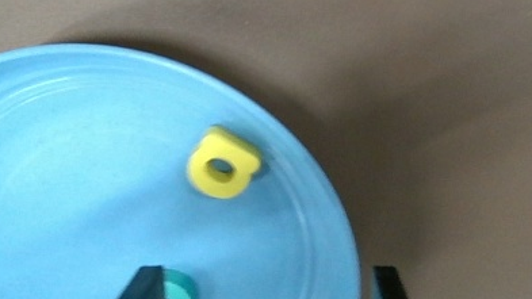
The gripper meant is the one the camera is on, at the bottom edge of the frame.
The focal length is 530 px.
Is the separation between the blue plate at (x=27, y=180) and the tool tip below 0.24 m?

yes

